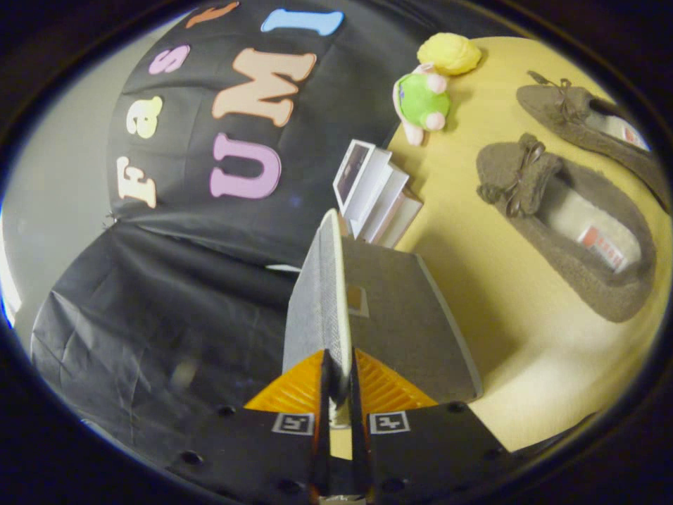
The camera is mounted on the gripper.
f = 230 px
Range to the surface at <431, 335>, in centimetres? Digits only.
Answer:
22
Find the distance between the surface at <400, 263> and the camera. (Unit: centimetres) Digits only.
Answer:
32
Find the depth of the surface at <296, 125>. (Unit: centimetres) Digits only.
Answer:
71
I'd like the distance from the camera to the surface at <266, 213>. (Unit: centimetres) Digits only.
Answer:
99
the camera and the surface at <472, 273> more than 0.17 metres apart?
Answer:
yes
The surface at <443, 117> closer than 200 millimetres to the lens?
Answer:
no
